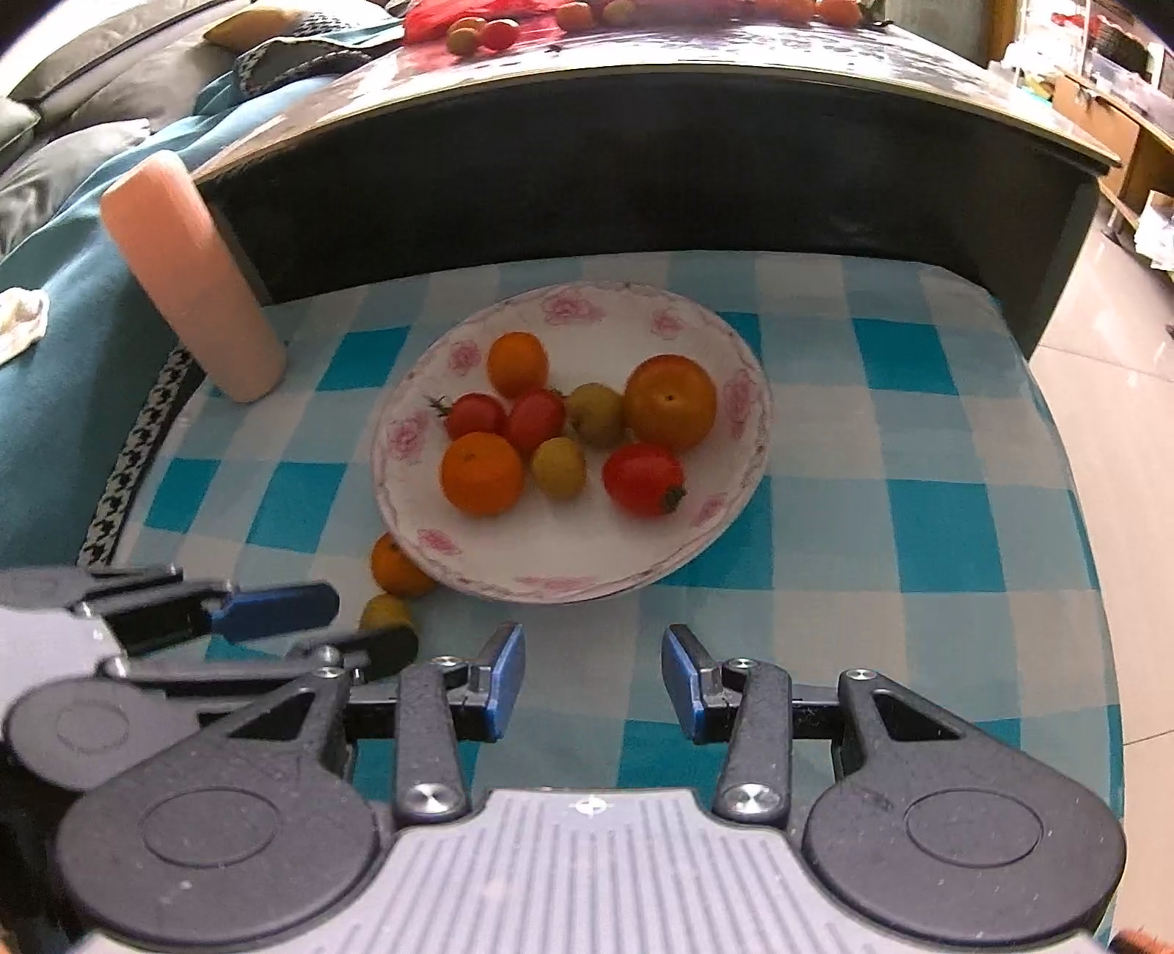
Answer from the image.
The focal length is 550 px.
(1) Could you estimate how far the smooth red tomato at (642,475) is from the camera, in centimeters?
Solution: 21.6
(2) Could you estimate how far the flowered plate is from the camera, in centimeters?
Solution: 23.3
(3) How wide do my fingers need to spread to hold the smooth red tomato at (642,475), in centimeters?
Solution: 3.4
